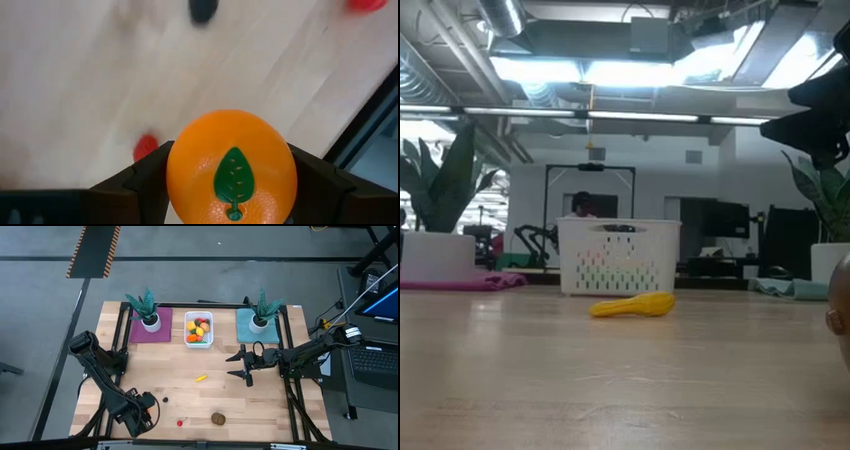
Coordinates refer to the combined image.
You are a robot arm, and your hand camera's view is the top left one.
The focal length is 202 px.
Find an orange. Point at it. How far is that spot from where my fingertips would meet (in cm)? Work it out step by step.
Where the fingertips would meet: pixel (219, 149), depth ≈ 11.0 cm
Orange: pixel (231, 166), depth ≈ 7.0 cm
Ahead = object depth − fingertip depth = 7.0 − 11.0 = -4.0 cm
Right of the fingertips ≈ 0.1 cm
Down from the fingertips ≈ -0.1 cm
Total distance = √(ahead² + right² + down²) = √((-4.0)² + 0.1² + (-0.1)²) = 4.0 cm
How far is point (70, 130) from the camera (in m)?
0.16
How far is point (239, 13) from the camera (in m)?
0.16
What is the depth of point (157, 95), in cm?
16.3
